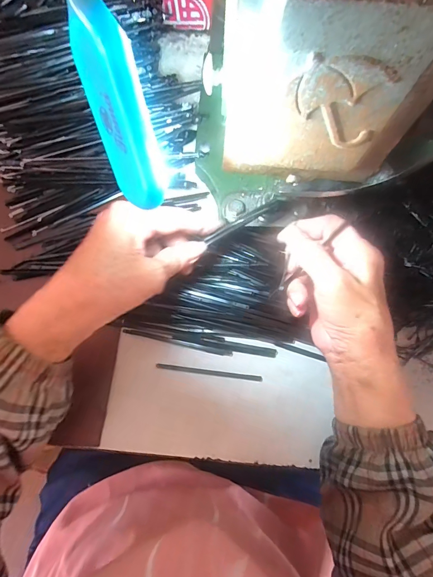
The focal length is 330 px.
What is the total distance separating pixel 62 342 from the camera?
221mm

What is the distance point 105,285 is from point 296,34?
164 millimetres

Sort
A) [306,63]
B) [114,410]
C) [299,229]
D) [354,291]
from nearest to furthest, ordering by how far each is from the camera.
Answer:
[306,63] → [354,291] → [299,229] → [114,410]

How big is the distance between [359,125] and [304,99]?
0.106ft

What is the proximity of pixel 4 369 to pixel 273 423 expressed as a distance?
0.224 meters

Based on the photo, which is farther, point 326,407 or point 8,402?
point 326,407

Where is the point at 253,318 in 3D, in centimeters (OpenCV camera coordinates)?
(3.6, 2.9, 32.3)

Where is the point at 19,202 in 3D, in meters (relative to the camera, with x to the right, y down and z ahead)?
(-0.209, -0.091, 0.354)

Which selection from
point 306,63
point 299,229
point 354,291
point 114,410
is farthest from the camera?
point 114,410

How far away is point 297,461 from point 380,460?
82 millimetres

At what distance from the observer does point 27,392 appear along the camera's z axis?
0.698ft

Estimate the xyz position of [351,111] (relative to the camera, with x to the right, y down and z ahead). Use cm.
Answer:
(5.9, -7.8, 14.7)

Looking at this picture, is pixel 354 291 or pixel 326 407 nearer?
pixel 354 291

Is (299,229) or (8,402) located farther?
(299,229)

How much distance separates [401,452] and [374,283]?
12.0 centimetres

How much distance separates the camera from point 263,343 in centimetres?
32.6

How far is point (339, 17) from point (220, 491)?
400 mm

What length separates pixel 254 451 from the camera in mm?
302

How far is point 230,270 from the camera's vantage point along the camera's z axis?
33.2cm

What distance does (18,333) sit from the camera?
208 mm

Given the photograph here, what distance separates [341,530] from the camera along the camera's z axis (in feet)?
0.862

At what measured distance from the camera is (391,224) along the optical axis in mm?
333

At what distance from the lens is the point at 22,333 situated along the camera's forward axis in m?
0.207
